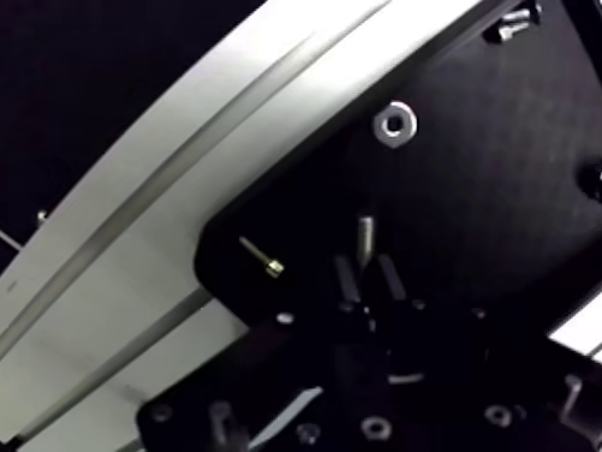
What distance separates the small brass-tipped screw near (x=263, y=257) from the camera? Reply in plain English.
=> It's about 7.3 inches away.
From the spot at pixel (x=225, y=46), how far is the small brass-tipped screw near (x=263, y=257)? Reply in plain English.
=> My estimate is 3.3 inches.
Would you say the spot at pixel (x=399, y=147) lies more than 10 inches from where the camera is?
=> No.
